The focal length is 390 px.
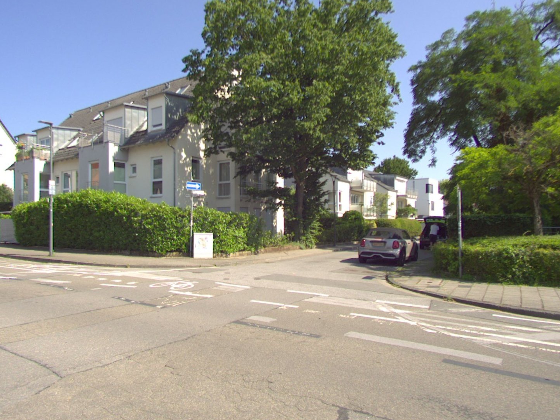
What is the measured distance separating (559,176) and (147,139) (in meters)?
19.8

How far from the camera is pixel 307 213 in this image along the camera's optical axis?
75.8ft

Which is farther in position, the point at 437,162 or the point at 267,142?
the point at 437,162

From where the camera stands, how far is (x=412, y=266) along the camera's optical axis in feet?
53.0

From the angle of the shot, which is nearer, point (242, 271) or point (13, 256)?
point (242, 271)

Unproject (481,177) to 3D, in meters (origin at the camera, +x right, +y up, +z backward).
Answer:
(6.70, 1.06, -13.72)

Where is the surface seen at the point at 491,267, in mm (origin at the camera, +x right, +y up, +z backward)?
(5339, -1426, -10438)

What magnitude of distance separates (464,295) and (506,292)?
100cm

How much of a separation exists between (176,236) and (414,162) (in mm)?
18803

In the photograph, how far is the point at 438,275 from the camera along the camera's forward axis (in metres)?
11.9

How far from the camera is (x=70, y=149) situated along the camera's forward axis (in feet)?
94.8

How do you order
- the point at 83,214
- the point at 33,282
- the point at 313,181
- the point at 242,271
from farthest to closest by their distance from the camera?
the point at 313,181, the point at 83,214, the point at 242,271, the point at 33,282

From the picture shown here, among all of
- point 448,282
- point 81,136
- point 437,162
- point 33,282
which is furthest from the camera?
point 81,136

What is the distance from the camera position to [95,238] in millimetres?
17455

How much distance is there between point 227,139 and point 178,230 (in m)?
6.26

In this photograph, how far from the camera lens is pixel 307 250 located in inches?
891

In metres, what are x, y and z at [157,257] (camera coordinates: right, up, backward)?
(-5.06, -1.90, -15.65)

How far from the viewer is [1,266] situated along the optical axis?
1339cm

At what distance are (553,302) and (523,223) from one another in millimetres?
8123

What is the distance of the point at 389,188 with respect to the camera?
198ft

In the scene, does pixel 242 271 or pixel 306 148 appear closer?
pixel 242 271

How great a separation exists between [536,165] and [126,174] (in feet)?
70.3

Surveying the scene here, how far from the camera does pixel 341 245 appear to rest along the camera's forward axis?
27.6 m
